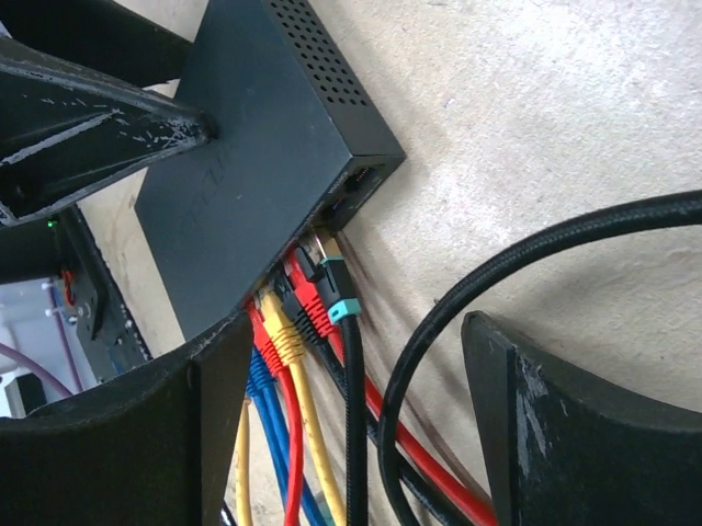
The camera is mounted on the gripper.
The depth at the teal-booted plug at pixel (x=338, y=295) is 0.165 m.
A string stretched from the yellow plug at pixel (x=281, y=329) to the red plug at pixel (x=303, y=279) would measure 0.027 m.
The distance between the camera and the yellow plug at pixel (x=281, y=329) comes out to 0.196 m.
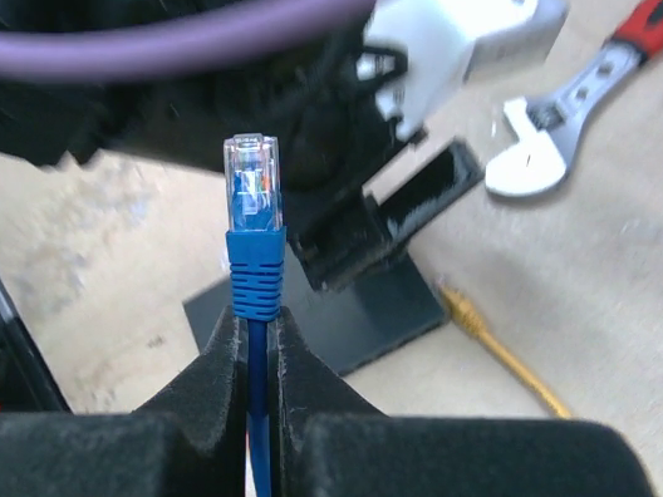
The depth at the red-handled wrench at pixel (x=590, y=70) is 0.377 m.
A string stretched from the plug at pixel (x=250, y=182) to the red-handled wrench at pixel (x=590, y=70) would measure 0.330 m.
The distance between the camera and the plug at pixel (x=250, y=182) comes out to 0.123 m.
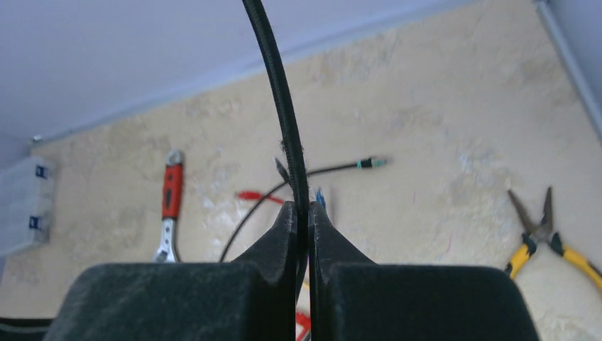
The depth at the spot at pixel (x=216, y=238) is 0.515 m.
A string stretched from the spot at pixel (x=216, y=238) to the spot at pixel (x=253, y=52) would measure 0.352 m.
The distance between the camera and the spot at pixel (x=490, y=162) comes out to 0.409 m.
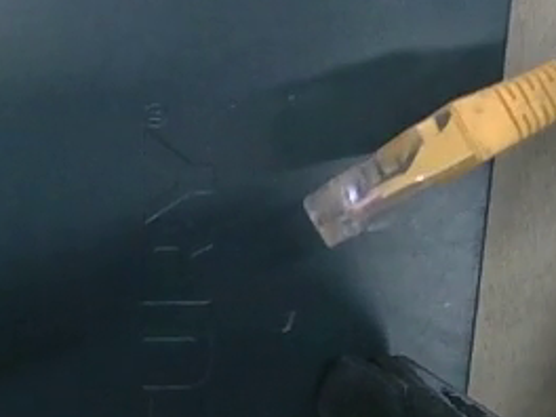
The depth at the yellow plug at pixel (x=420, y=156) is 0.135 m.
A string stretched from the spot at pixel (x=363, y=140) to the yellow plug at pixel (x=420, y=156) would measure 0.011 m.
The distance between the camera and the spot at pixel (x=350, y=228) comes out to 0.143 m.
